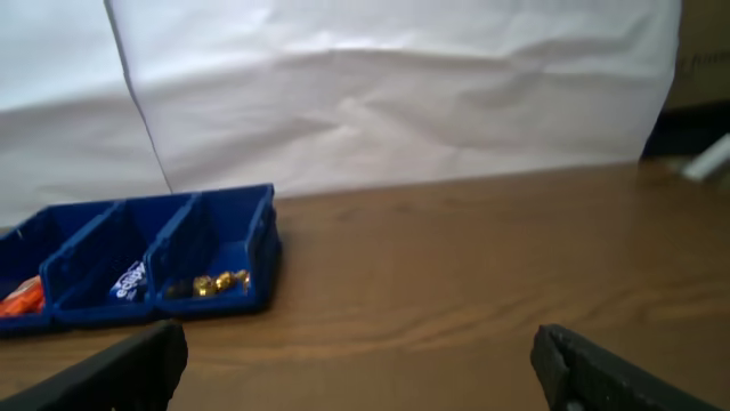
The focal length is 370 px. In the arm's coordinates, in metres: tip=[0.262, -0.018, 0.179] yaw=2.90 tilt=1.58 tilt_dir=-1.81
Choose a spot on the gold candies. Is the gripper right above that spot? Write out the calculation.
Gold candies: at (215, 283)
Going straight down, the gripper lands: below the picture
Gap right in the picture ≈ -0.179 m
Gap up in the picture ≈ 0.236 m
Picture right, in the arm's axes = (cos(yaw), sin(yaw)) = (cos(2.90), sin(2.90)) = (-0.971, 0.239)
Picture up, in the arm's axes = (-sin(yaw), cos(yaw)) = (-0.239, -0.971)
Move = gap right × picture right + gap up × picture up = -0.179 × (-0.971, 0.239) + 0.236 × (-0.239, -0.971) = (0.117, -0.272) m
New position = tip + move = (0.262, -0.018) + (0.117, -0.272) = (0.379, -0.290) m
Distance to move = √(0.117² + (-0.272)²) = 0.296 m
Lined up (within 0.02 m)? 0.296 ≥ 0.02, so no
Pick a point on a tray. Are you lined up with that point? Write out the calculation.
Tray: at (216, 234)
Going straight down, the gripper lands: below the picture
Gap right in the picture ≈ -0.221 m
Gap up in the picture ≈ 0.350 m
Picture right, in the arm's axes = (cos(yaw), sin(yaw)) = (cos(2.90), sin(2.90)) = (-0.971, 0.239)
Picture up, in the arm's axes = (-sin(yaw), cos(yaw)) = (-0.239, -0.971)
Move = gap right × picture right + gap up × picture up = -0.221 × (-0.971, 0.239) + 0.350 × (-0.239, -0.971) = (0.131, -0.393) m
New position = tip + move = (0.262, -0.018) + (0.131, -0.393) = (0.393, -0.411) m
Distance to move = √(0.131² + (-0.393)²) = 0.414 m
Lined up (within 0.02 m)? 0.414 ≥ 0.02, so no
